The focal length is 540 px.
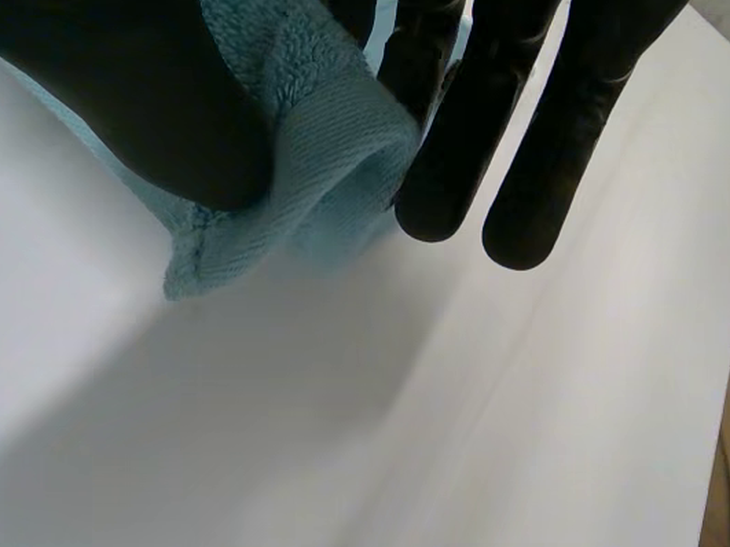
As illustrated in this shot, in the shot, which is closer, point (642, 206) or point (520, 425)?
point (520, 425)

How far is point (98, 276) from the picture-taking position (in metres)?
0.177

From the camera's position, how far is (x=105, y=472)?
0.165 m

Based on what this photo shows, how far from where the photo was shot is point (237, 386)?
190 millimetres

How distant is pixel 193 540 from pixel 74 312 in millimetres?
81

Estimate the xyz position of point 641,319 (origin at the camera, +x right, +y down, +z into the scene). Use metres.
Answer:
(0.160, 0.027, 0.318)

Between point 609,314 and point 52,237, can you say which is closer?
point 52,237

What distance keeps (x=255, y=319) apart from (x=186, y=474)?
0.057 m

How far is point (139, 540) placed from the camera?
16.4 cm

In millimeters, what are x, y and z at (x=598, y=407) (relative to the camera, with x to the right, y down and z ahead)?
(116, 67, 274)

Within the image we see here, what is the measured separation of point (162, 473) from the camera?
6.77 inches

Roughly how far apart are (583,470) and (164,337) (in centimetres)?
19.8

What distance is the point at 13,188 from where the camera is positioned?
17.2 centimetres

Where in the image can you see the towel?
[316, 149]

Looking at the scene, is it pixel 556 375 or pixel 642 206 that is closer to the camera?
pixel 556 375

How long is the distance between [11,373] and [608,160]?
36.3 centimetres

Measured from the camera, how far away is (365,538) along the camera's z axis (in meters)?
0.196

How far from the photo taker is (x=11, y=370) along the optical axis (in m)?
0.162
